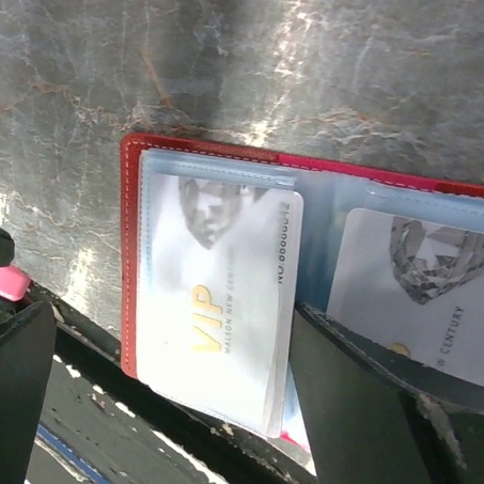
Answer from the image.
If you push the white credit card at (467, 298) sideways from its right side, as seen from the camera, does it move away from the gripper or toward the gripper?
toward the gripper
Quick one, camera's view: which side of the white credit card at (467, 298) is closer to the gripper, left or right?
left
